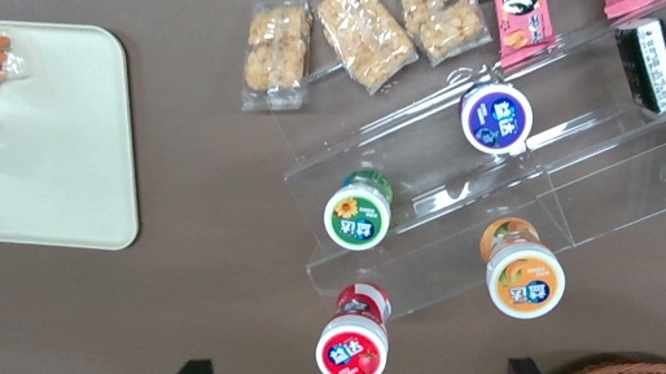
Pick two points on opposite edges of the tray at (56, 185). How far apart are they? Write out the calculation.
Actual span ≈ 26.8 cm
Opposite edges: (57, 25), (57, 245)
Apparent span = 245 - 25 = 220 px
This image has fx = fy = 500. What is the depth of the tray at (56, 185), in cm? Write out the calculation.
Distance = focal length * actual span / apparent span = 500 * 26.8 / 220 = 60.9 cm
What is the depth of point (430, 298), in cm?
60.8
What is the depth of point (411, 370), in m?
0.646
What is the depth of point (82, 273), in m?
0.638
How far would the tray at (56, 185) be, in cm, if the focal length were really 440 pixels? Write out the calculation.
Distance = focal length * actual span / apparent span = 440 * 26.8 / 220 = 53.6 cm
